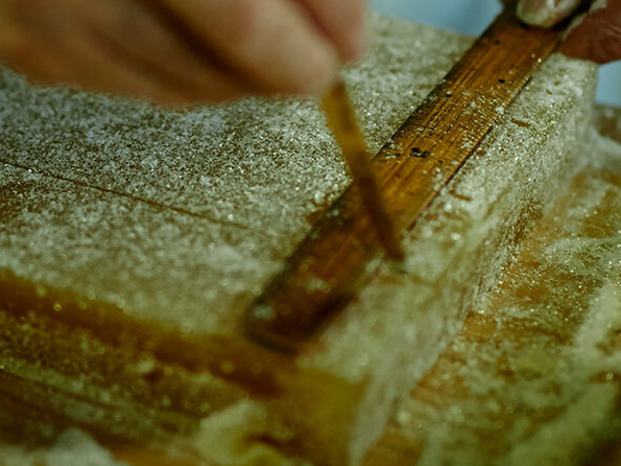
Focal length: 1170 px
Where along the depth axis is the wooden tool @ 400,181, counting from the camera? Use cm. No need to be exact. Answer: Approximately 32 cm
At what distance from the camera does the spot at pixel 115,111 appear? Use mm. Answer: Approximately 358 mm
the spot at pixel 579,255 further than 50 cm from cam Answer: No
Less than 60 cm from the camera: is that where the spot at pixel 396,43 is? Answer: Yes
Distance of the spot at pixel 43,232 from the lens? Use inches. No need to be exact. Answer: Approximately 12 in
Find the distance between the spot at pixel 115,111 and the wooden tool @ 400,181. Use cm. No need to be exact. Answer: Approximately 10 cm
